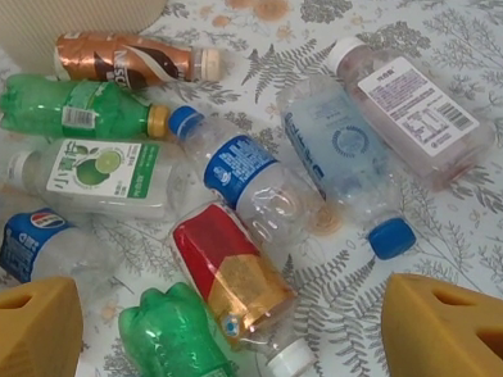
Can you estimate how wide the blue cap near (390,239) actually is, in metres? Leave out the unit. 0.032
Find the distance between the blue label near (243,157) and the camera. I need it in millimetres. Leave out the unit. 403
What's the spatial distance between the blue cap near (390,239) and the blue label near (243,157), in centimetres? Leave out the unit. 12.6
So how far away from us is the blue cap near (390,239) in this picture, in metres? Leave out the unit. 0.368
